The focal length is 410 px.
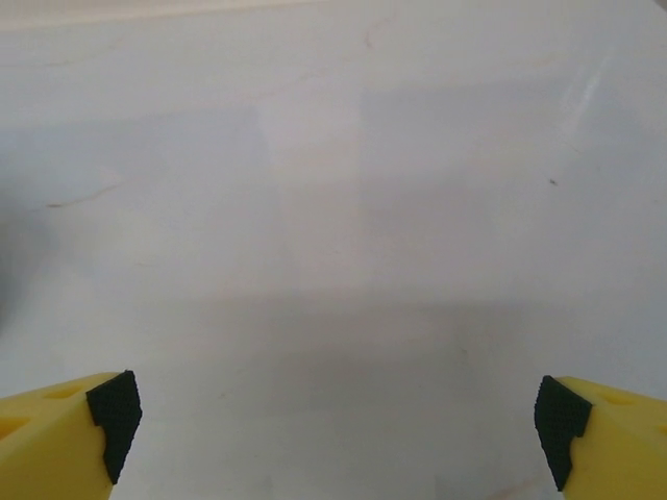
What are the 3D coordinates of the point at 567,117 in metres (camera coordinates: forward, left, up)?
(0.262, -0.153, 0.085)

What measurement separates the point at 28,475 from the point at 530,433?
158 mm

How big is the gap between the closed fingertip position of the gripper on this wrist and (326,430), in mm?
76

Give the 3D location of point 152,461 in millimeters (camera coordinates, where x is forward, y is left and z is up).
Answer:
(156, 68, -82)

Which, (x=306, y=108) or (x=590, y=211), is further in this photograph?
(x=306, y=108)

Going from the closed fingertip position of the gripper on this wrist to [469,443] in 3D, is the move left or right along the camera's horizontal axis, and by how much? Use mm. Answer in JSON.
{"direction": "right", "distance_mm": 51}

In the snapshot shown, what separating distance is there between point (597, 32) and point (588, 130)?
127 millimetres

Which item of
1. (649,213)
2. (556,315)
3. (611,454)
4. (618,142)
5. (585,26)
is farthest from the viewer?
(585,26)

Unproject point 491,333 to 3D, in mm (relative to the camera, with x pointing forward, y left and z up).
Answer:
(179, -71, -38)

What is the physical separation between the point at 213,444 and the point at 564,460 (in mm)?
125

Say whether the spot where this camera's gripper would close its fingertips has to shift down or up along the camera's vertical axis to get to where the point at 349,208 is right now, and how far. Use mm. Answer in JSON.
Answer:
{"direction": "up", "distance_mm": 56}

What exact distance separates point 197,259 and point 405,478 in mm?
139

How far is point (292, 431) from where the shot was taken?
0.160 metres

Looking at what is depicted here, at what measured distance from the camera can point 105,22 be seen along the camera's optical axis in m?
0.374

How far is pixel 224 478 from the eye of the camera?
0.497 feet

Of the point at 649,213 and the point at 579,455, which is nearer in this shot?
the point at 579,455

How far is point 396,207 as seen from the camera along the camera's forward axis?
224mm

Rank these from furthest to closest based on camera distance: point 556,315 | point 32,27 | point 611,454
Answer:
point 32,27 → point 556,315 → point 611,454

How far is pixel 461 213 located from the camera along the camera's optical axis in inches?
8.66

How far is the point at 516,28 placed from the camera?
12.93 inches

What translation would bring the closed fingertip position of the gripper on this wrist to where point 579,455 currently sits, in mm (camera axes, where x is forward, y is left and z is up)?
(-15, -47, -6)

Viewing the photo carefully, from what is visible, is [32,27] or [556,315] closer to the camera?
[556,315]

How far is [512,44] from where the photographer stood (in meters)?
0.315

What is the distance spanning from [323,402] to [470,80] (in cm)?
24.4

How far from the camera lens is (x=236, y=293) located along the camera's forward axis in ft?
0.650

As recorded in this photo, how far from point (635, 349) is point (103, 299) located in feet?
0.798

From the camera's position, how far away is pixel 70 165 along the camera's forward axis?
260 mm
